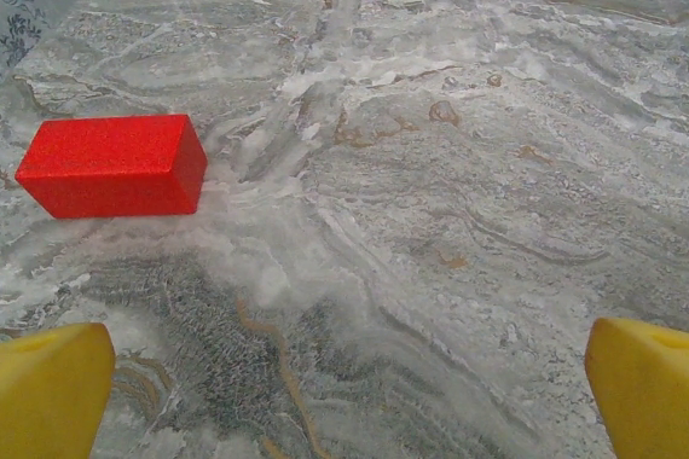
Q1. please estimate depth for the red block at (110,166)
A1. 0.172 metres

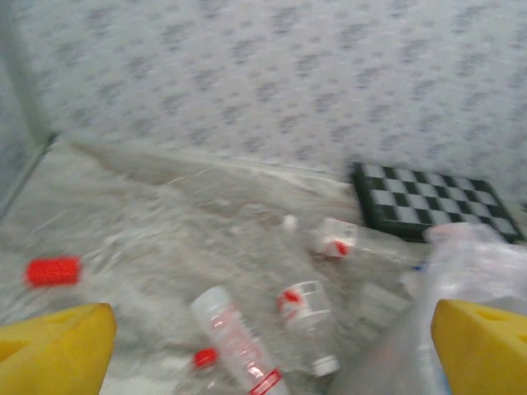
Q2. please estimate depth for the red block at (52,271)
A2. 0.436 metres

